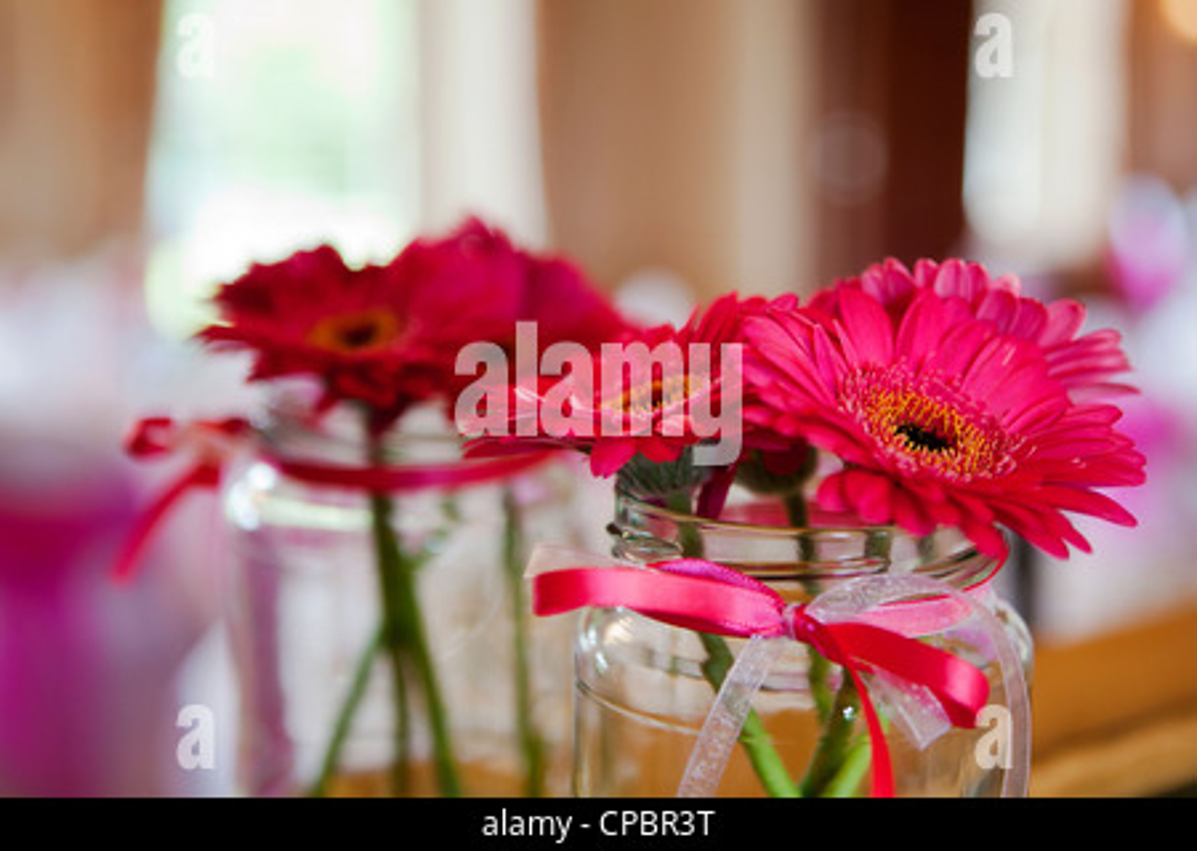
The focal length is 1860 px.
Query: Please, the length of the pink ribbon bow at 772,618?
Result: 9.3 cm
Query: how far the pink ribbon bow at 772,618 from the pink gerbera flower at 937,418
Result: 5.3 cm
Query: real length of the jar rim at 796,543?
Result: 8.1 cm
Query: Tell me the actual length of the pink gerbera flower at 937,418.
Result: 8.4 cm
